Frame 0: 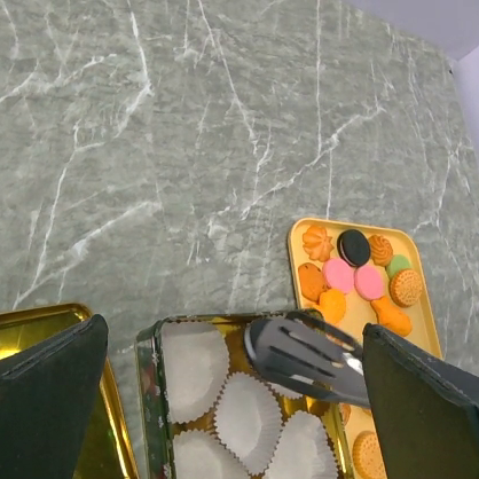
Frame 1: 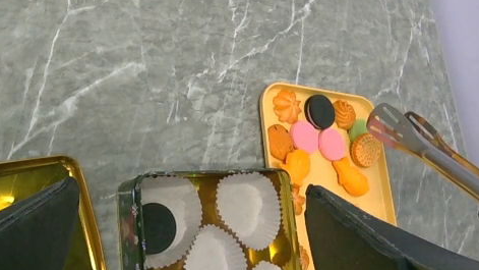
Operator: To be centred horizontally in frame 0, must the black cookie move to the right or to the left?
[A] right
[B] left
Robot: B
